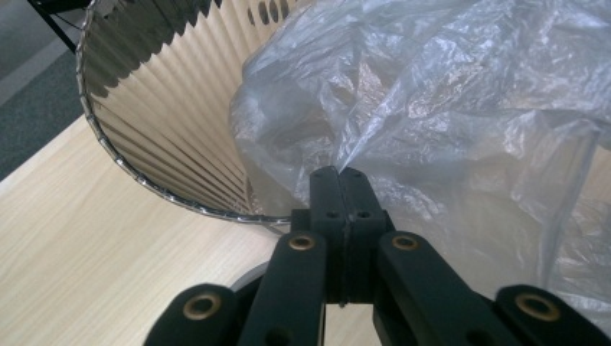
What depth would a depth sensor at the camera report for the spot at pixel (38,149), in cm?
121.0
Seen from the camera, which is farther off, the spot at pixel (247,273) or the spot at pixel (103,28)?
spot at pixel (247,273)
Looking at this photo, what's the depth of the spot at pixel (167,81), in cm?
20.2
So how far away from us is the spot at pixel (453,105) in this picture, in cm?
15.6
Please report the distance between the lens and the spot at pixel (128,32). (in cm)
17.6
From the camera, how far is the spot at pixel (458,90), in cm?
15.9
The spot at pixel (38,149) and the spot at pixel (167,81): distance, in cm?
139.0
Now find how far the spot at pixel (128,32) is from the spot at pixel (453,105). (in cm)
18.1
